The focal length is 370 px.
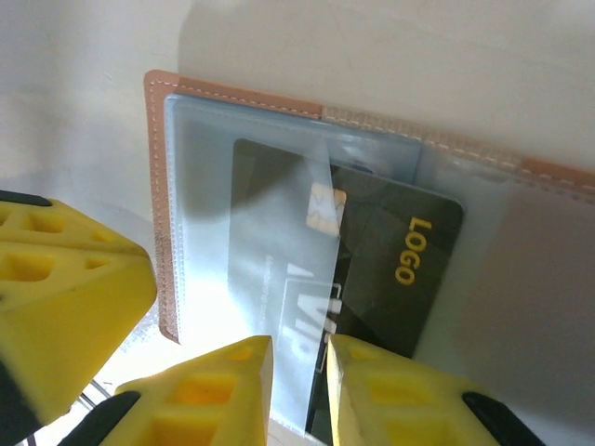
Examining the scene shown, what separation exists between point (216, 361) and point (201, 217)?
0.05m

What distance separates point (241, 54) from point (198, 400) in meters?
0.08

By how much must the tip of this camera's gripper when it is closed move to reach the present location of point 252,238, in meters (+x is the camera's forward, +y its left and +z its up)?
(0.007, 0.013, 0.029)

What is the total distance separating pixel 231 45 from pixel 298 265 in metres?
0.06

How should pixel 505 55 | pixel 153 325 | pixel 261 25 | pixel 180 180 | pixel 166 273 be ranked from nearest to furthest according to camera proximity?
pixel 505 55
pixel 261 25
pixel 180 180
pixel 166 273
pixel 153 325

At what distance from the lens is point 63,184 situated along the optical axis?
6.70 inches

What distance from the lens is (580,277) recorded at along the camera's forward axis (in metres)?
0.07

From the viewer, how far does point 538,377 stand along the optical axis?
77 millimetres

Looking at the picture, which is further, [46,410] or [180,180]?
[180,180]

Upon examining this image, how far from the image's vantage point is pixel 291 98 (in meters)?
0.09

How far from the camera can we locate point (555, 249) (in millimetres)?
68

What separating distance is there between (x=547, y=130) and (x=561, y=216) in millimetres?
16

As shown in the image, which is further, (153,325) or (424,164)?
(153,325)

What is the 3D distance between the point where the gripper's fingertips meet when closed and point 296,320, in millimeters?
10

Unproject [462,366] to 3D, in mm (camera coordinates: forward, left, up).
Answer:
(86, -40, -34)

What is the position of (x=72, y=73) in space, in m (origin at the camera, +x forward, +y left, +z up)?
(0.136, 0.084, 0.056)

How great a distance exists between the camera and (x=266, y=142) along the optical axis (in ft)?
0.29

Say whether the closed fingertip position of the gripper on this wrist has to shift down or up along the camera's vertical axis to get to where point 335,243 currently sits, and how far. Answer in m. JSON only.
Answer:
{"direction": "up", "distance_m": 0.029}

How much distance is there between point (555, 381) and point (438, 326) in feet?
0.08

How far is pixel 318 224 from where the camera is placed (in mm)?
87

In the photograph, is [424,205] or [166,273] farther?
[166,273]

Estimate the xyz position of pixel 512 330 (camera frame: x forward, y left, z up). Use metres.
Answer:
(0.077, -0.046, -0.023)

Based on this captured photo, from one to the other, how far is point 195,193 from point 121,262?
0.092 feet

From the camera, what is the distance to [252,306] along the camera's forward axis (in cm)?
11.1

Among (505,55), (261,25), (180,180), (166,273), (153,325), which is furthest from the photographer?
(153,325)

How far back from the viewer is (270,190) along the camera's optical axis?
3.60 inches

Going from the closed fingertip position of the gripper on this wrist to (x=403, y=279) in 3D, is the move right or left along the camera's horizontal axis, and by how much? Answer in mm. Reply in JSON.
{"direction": "right", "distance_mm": 22}
